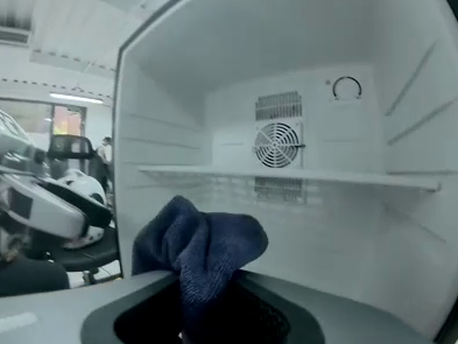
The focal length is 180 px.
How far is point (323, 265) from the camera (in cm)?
25.6
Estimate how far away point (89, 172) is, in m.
1.218
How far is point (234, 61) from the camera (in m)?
0.268
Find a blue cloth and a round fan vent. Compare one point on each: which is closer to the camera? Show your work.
Blue cloth: at (187, 241), depth ≈ 10.0 cm
Round fan vent: at (277, 146), depth ≈ 29.3 cm
Depths: 10.0 < 29.3
Closer to the camera: blue cloth
